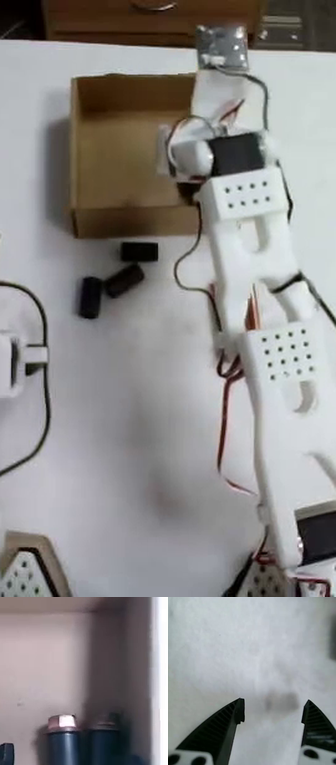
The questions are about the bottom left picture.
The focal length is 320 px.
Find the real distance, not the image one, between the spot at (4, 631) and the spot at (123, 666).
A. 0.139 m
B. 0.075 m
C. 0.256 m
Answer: B.
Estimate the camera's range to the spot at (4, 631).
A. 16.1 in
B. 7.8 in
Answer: B.
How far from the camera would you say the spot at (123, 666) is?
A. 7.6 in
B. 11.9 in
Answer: A.
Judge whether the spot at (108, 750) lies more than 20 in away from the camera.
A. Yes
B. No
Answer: B.
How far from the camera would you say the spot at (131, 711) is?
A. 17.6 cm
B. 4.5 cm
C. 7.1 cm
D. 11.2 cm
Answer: A.
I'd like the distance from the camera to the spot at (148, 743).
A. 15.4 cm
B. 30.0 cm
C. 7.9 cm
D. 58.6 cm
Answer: A.
